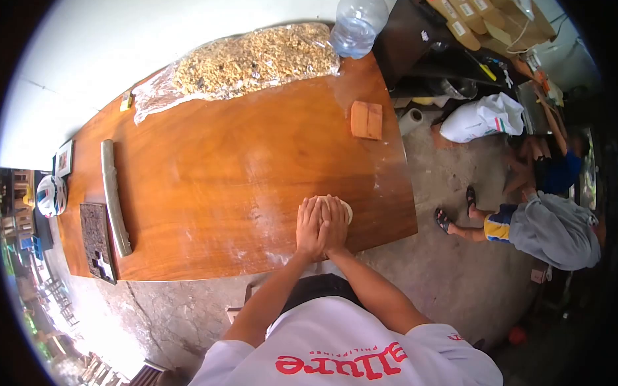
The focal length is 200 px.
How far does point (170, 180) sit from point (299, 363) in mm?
721

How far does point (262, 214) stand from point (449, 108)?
5.530 ft

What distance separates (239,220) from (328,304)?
0.393 m

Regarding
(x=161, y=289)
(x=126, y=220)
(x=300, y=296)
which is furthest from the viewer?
(x=161, y=289)

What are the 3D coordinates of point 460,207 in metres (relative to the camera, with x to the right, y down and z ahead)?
(1.364, 0.133, 1.468)

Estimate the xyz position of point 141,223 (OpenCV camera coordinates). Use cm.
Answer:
(-69.0, 12.7, 62.2)

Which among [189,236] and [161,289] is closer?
[189,236]

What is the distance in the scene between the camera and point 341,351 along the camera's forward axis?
23.6 cm

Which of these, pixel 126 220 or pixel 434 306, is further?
pixel 434 306

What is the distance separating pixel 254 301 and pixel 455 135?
1784mm

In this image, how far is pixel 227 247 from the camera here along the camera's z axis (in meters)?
0.644

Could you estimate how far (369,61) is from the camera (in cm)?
64.6

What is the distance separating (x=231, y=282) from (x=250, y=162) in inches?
47.49

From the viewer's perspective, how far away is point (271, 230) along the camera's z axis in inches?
25.64

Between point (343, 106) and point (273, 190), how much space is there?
1.217ft

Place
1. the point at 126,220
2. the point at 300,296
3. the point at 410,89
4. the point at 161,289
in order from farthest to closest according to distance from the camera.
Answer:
the point at 161,289 → the point at 410,89 → the point at 126,220 → the point at 300,296

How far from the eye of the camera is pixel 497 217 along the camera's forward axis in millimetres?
892

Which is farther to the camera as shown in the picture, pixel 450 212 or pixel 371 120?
pixel 450 212

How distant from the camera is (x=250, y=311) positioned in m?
0.375

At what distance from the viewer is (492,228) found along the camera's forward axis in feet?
2.915

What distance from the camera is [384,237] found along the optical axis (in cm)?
67.4

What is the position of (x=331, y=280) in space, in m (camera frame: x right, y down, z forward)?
(0.063, 0.247, 0.536)

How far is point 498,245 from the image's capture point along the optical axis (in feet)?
4.921
